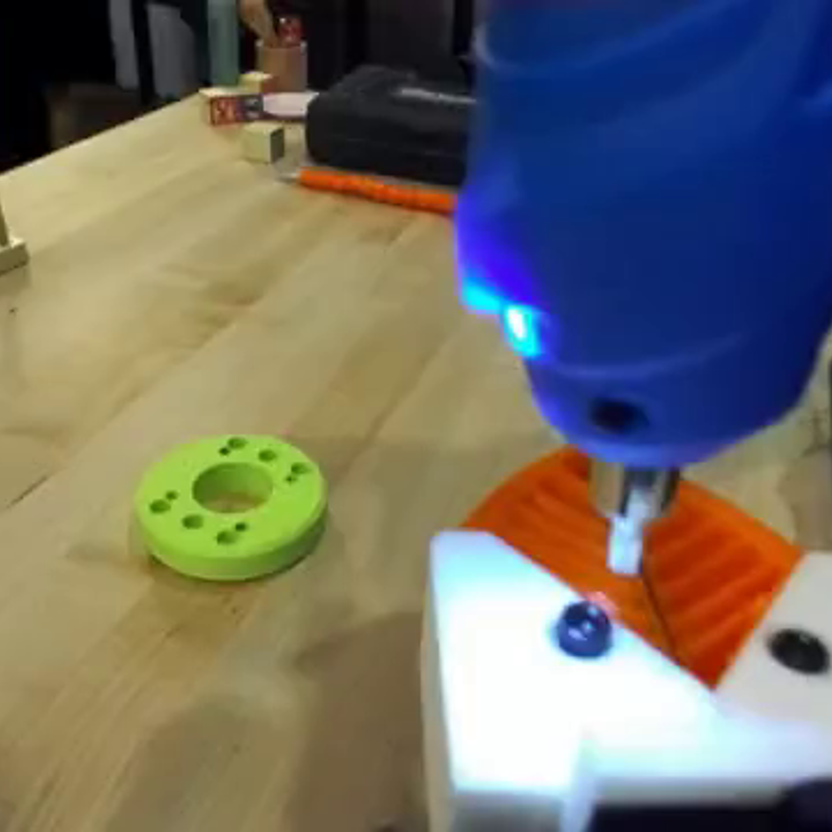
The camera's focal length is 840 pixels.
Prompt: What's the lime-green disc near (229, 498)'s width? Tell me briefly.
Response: Edge to edge, the lime-green disc near (229, 498) spans 9 cm.

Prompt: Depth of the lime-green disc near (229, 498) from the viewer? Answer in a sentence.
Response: By my estimate, the lime-green disc near (229, 498) is 41 cm from the camera.

